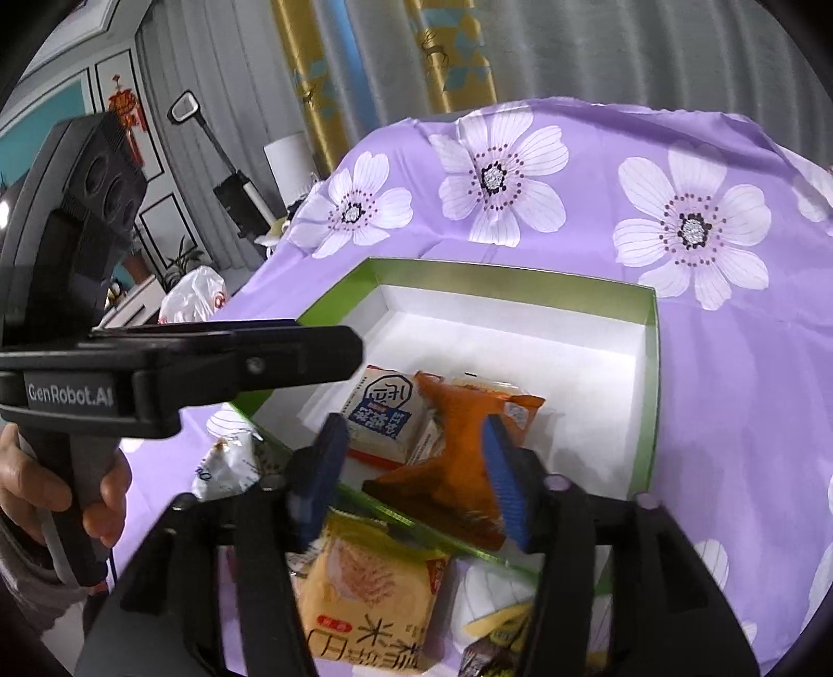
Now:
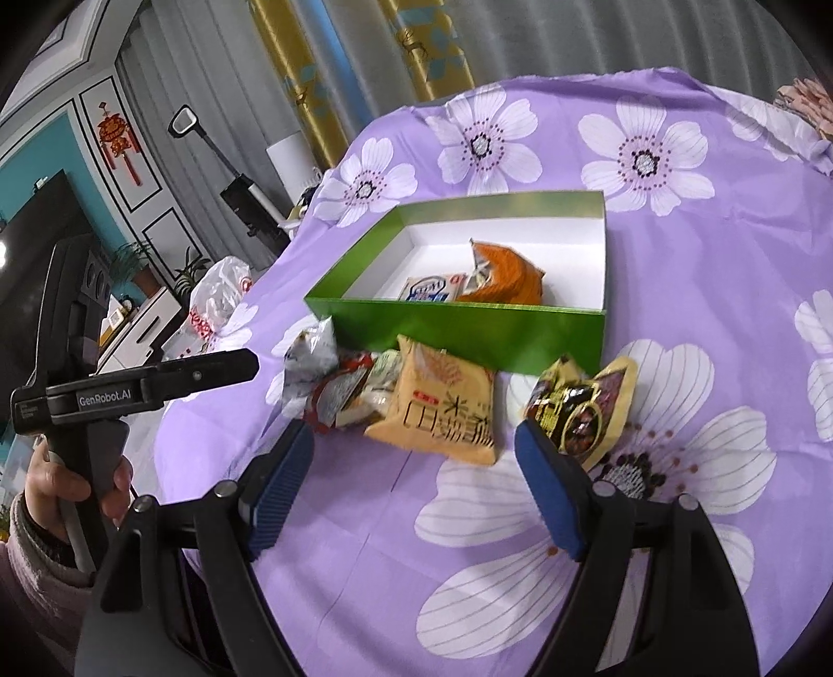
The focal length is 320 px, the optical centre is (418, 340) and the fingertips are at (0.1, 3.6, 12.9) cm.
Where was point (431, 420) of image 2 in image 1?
[338, 651]
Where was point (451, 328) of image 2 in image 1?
[387, 518]
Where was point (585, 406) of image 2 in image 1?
out of view
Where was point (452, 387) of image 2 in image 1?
[375, 607]
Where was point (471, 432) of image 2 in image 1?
[390, 663]
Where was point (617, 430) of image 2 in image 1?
out of view
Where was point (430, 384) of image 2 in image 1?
[343, 606]
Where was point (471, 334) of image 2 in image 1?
[415, 525]
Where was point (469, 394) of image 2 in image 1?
[398, 615]
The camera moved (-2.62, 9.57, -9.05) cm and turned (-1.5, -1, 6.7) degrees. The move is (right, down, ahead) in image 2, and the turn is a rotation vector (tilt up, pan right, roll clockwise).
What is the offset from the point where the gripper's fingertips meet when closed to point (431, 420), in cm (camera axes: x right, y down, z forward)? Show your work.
In image 1: (338, 651)
Lens distortion: too large to triangulate
Depth: about 18.4 cm
Right of the camera = (x - centre x) * depth / focal length = (431 - 418) * 18.4 / 320 = 0.7 cm
Down from the camera = (y - centre y) * depth / focal length = (420 - 340) * 18.4 / 320 = 4.6 cm
Offset = (right, down, depth) - fingertips = (0.7, 4.6, 18.4) - (0.1, 3.6, 12.9) = (0.6, 1.0, 5.5) cm
If I closed now, would that point be between the fingertips? no
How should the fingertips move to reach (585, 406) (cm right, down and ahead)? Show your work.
In image 1: out of view, so can't triangulate
Depth: about 15.0 cm
Right of the camera: about 8.8 cm
Down from the camera: about 3.5 cm
Offset = (right, down, depth) - fingertips = (8.8, 3.5, 15.0) - (0.1, 3.6, 12.9) = (8.7, -0.1, 2.1) cm
If I closed now, would that point be between the fingertips? no
